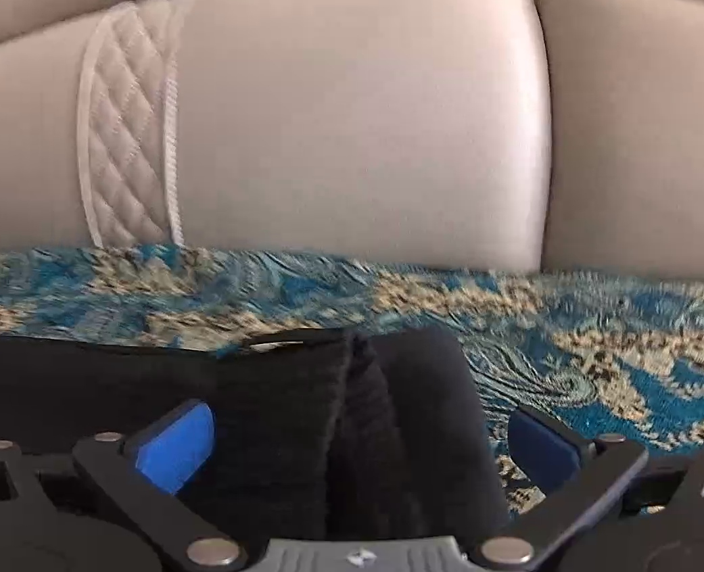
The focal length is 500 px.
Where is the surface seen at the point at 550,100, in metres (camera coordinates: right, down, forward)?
(0.153, -0.143, 0.348)

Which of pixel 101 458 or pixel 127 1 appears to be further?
pixel 127 1

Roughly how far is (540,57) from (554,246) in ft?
0.496

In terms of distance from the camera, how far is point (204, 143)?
1.164ft

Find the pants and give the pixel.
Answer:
(355, 429)

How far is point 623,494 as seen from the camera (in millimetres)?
71

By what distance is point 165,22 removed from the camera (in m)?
0.346

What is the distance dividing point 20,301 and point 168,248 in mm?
130

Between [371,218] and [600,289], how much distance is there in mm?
170

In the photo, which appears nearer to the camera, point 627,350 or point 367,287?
point 627,350

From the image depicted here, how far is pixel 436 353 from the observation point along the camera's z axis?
7.65 inches

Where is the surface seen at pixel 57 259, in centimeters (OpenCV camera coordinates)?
(-25.4, -2.2, 38.0)

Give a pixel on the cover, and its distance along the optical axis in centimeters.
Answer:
(673,368), 21.3 centimeters

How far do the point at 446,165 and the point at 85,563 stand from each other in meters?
0.340

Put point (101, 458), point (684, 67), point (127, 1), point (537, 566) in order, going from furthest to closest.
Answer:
point (127, 1) > point (684, 67) > point (101, 458) > point (537, 566)

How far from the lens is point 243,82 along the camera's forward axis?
13.59 inches

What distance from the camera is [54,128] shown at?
366 millimetres

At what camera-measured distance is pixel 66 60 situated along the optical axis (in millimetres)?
359

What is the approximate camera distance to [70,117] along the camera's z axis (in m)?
0.362
